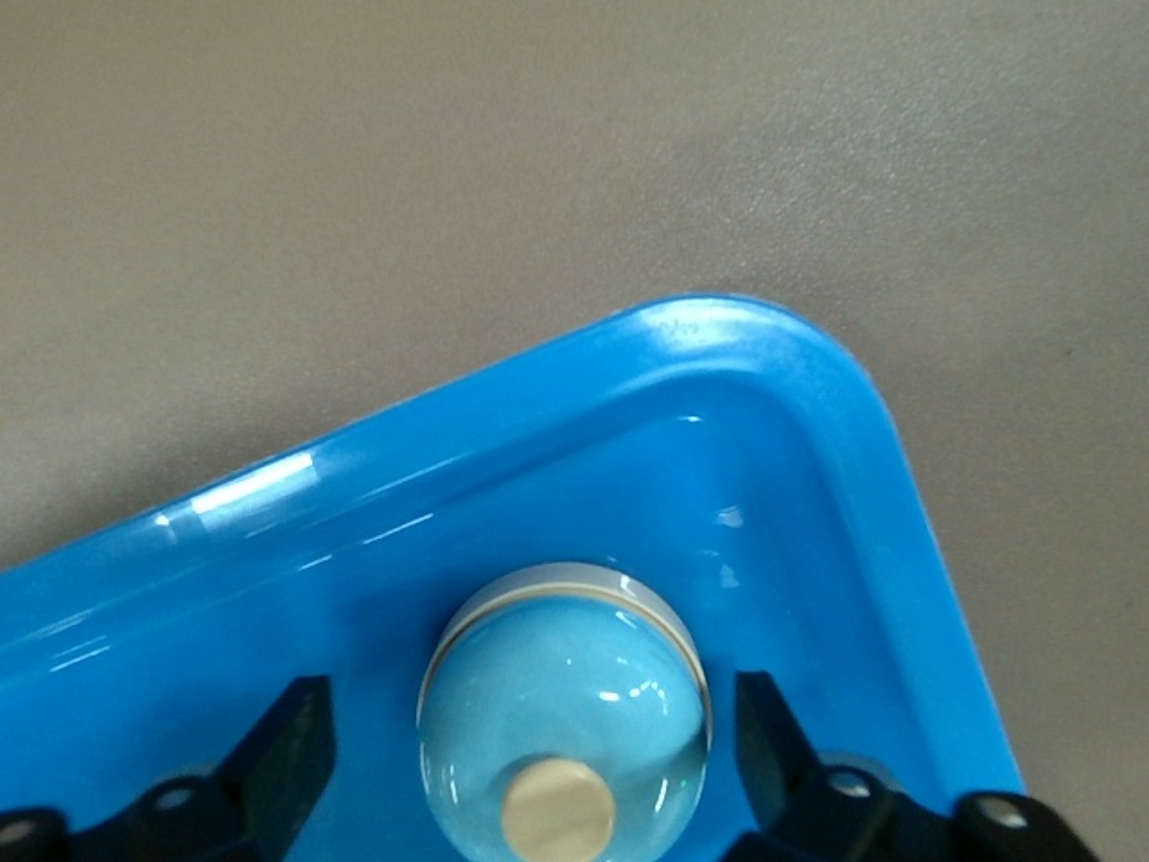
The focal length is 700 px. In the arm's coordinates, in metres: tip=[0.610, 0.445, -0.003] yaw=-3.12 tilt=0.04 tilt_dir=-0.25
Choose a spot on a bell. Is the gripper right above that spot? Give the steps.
Bell: pixel (562, 717)
Going straight down, the gripper lands at: (533, 686)
Offset right in the picture ~ 0.009 m
Offset up in the picture ~ 0.014 m, after correcting for the viewing angle (in raw pixels, the point is below the landing spot)
Picture right, in the arm's axes = (cos(yaw), sin(yaw)) = (cos(-3.12), sin(-3.12)) = (-1.000, -0.022)
Picture up, in the arm's axes = (-sin(yaw), cos(yaw)) = (0.022, -1.000)
Move = offset right * picture right + offset up * picture up = 0.009 * (-1.000, -0.022) + 0.014 * (0.022, -1.000) = (-0.009, -0.014) m
New position = tip + move = (0.610, 0.445) + (-0.009, -0.014) = (0.601, 0.431) m
Length of the move = sqrt((-0.009)**2 + (-0.014)**2) = 0.017 m
Lined up (within 0.02 m)? 0.017 < 0.02, so yes
